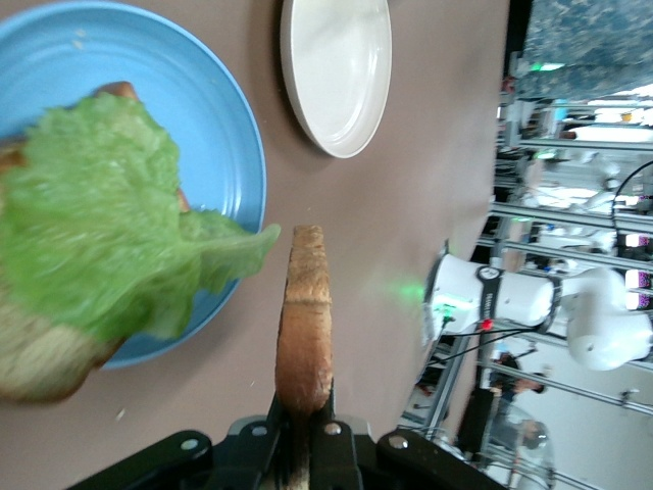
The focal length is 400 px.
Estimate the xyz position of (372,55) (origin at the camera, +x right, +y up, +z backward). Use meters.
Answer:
(0.050, 0.225, -0.457)

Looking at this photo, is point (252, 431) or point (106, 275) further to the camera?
point (106, 275)

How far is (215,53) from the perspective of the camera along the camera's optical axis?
289mm

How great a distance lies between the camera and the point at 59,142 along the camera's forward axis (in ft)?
0.57

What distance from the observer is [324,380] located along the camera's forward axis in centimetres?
12.5

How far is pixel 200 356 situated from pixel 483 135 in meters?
1.10

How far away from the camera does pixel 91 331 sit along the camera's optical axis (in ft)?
0.65

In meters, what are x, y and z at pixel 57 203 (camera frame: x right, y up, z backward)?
(-0.119, 0.020, -0.171)

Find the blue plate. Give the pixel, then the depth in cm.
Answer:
(209, 113), 28.1 cm

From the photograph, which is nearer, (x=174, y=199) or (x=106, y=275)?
(x=106, y=275)

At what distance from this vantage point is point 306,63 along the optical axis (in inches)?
14.58

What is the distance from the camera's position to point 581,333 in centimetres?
78.1

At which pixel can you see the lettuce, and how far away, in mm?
[93,235], 184 mm

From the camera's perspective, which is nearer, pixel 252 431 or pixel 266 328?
pixel 252 431

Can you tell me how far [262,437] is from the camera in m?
0.11

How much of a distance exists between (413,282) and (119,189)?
699 millimetres

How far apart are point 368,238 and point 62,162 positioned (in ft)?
1.47

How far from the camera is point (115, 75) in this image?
22.6 centimetres

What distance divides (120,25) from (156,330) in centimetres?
17.0
